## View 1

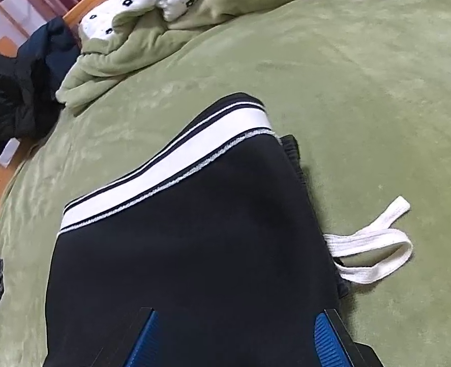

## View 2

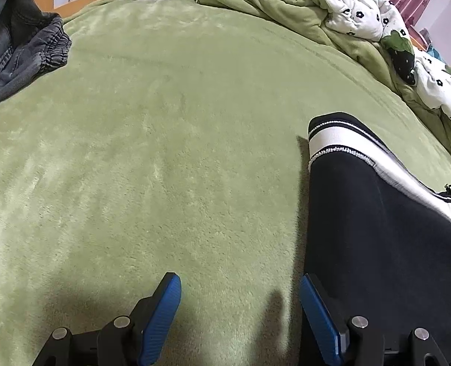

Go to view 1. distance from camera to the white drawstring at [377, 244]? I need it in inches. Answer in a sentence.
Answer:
The camera sees the white drawstring at [377, 244] at a depth of 8.2 in.
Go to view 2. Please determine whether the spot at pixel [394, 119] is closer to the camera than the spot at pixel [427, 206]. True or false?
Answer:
False
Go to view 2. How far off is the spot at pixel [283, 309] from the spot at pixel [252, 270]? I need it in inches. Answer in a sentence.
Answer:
As the crow flies, the spot at pixel [252, 270] to the spot at pixel [283, 309] is 1.3 in.
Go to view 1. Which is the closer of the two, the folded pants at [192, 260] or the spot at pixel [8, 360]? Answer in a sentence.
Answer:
Of the folded pants at [192, 260] and the spot at pixel [8, 360], the shallower in depth is the folded pants at [192, 260].
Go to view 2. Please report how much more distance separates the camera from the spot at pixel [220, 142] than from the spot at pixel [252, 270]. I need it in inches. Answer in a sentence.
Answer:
Seen from the camera, the spot at pixel [220, 142] lies further off than the spot at pixel [252, 270] by about 2.4 in.
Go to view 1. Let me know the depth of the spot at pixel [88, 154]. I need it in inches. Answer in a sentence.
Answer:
The depth of the spot at pixel [88, 154] is 24.0 in.
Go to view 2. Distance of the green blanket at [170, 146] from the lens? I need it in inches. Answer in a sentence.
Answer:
Measured from the camera, the green blanket at [170, 146] is 7.1 in away.
